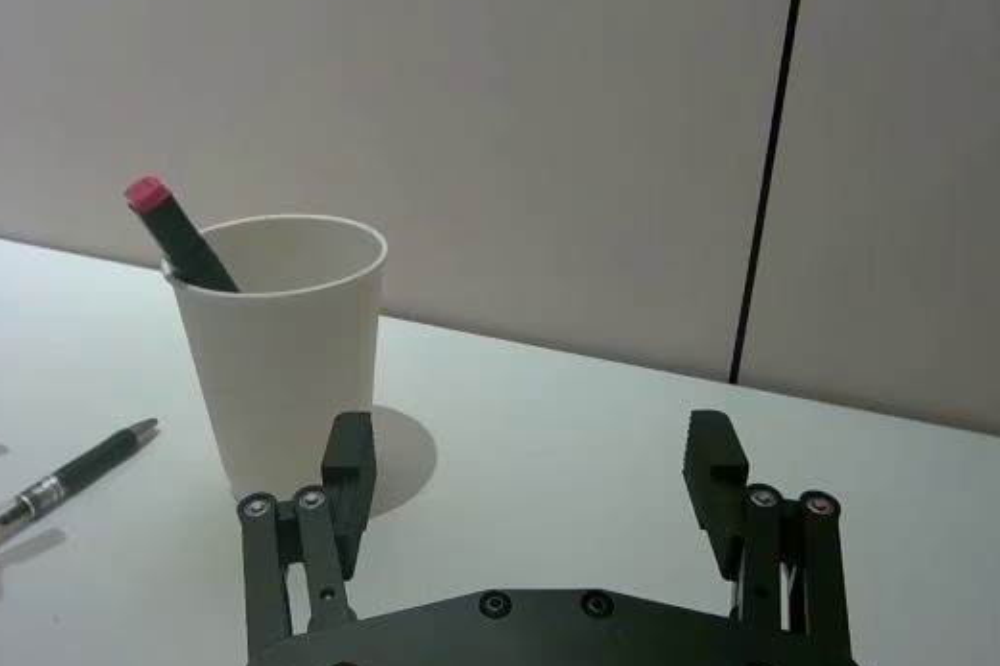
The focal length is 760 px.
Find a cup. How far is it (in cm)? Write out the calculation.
Position in the image: (281, 348)
Opposite edges: (197, 377), (377, 322)
Apparent size = √((377 - 197)² + (377 - 322)²) = 188 px
Actual size ≈ 7.3 cm
Distance from the camera = focal length · actual size / apparent size = 760 · 7.3 / 188 = 29.5 cm
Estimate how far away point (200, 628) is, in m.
0.274
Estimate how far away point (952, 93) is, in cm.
34.6
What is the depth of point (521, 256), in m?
0.460
